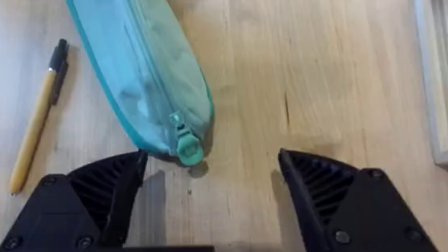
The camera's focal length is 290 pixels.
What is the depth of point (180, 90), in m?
0.212
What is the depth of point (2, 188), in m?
0.257
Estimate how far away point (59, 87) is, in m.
0.278
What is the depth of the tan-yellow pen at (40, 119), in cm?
26.8
